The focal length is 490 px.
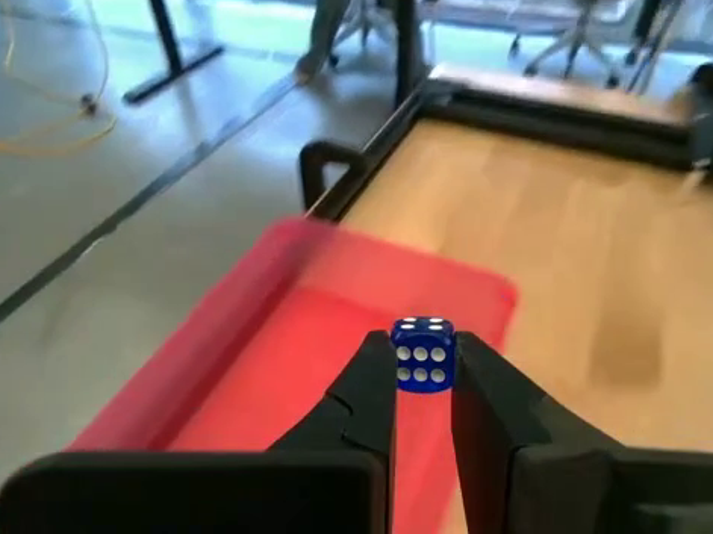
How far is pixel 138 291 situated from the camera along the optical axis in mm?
1519

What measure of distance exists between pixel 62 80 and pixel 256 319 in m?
2.88

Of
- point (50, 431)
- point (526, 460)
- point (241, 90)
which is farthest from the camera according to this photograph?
point (241, 90)

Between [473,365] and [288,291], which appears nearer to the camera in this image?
[473,365]

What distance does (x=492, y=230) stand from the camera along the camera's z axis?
1.542 feet

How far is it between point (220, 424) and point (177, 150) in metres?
1.96

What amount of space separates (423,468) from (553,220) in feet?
0.94

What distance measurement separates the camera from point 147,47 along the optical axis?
295.5 centimetres

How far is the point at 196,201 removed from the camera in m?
1.82

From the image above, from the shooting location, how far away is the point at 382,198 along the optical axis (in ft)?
1.66

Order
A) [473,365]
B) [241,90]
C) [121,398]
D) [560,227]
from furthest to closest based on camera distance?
[241,90] > [560,227] > [121,398] > [473,365]

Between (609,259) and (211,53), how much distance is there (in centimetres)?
282.5

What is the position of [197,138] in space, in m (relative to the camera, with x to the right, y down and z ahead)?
(-0.696, -0.564, 2.155)

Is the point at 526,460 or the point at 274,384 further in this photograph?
the point at 274,384

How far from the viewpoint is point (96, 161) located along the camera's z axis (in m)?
2.04

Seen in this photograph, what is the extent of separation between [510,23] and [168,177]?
1843 mm

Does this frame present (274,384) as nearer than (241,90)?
Yes

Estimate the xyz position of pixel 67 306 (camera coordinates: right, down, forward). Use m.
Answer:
(-0.873, 0.119, 1.481)

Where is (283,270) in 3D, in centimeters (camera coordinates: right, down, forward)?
(-6.1, 0.3, 41.3)

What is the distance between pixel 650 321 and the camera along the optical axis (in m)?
0.39

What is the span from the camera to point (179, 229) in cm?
172.0

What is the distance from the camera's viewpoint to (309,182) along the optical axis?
0.54 m

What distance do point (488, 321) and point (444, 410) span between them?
74 mm
